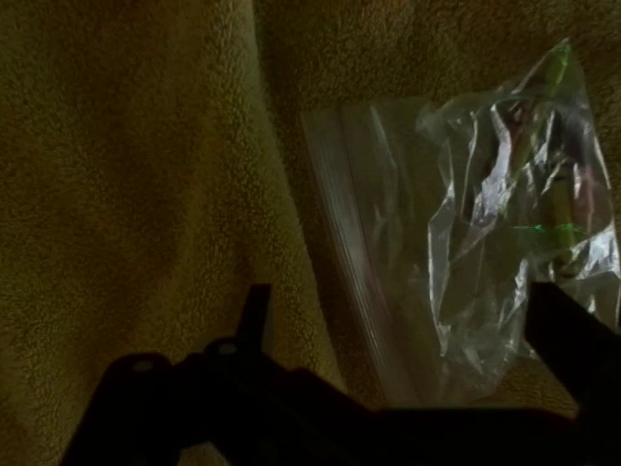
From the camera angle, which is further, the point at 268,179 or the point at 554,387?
the point at 554,387

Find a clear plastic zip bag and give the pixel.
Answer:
(473, 226)

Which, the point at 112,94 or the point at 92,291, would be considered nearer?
the point at 112,94

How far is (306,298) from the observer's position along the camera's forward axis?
0.745 feet

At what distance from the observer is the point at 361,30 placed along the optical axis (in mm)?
228

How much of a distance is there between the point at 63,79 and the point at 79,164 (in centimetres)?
4.0

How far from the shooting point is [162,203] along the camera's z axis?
9.53 inches

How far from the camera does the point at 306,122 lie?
23.7 centimetres

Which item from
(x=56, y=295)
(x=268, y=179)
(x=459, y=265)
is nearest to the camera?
(x=268, y=179)

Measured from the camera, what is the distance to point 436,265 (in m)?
0.23

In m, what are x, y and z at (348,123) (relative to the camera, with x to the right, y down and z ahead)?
(0.019, -0.054, 0.236)

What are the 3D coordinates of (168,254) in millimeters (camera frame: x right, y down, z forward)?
(-74, 11, 250)

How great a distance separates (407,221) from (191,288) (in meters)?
0.11

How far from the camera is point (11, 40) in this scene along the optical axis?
0.23 meters

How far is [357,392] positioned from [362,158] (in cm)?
13.3

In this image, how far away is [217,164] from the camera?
8.33 inches

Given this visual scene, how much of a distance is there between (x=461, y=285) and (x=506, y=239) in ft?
0.10

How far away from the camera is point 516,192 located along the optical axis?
231mm
